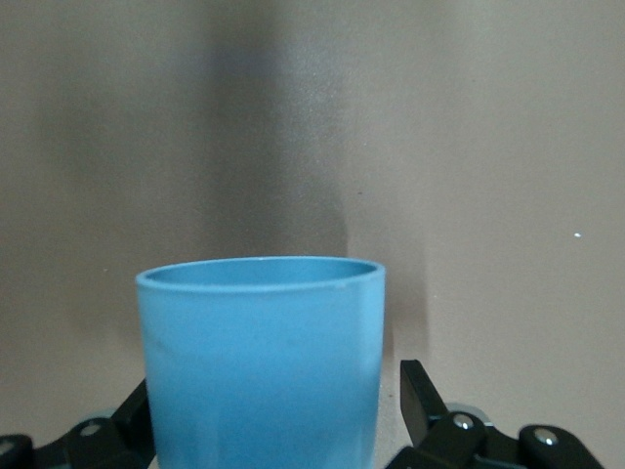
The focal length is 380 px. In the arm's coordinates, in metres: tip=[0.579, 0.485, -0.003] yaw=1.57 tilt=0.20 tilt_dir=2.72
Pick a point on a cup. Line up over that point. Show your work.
Cup: at (260, 362)
Spot straight below the gripper: (290, 373)
Error right in the picture ≈ -0.008 m
Error up in the picture ≈ 0.023 m
Picture right, in the arm's axes = (cos(yaw), sin(yaw)) = (cos(1.57), sin(1.57)) = (0.001, 1.000)
Picture up, in the arm's axes = (-sin(yaw), cos(yaw)) = (-1.000, 0.001)
Move = error right × picture right + error up × picture up = -0.008 × (0.001, 1.000) + 0.023 × (-1.000, 0.001) = (-0.023, -0.008) m
New position = tip + move = (0.579, 0.485) + (-0.023, -0.008) = (0.556, 0.477) m
Distance to move = √((-0.023)² + (-0.008)²) = 0.024 m
Lined up before moving (within 0.02 m)? 0.024 ≥ 0.02, so no
